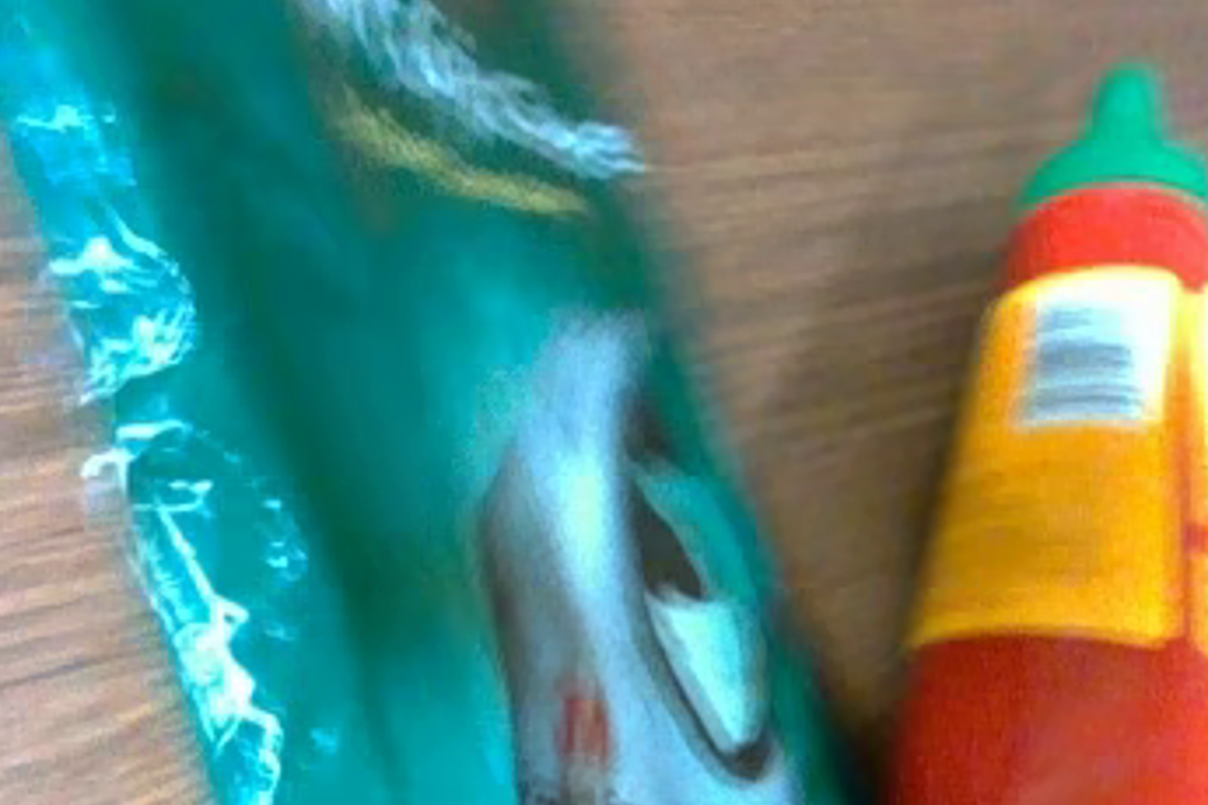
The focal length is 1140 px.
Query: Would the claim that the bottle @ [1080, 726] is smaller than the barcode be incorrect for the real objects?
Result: Yes.
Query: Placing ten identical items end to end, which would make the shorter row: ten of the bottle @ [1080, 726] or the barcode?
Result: The barcode.
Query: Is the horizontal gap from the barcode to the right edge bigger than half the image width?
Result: No.
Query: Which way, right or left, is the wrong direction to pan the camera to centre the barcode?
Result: Left.
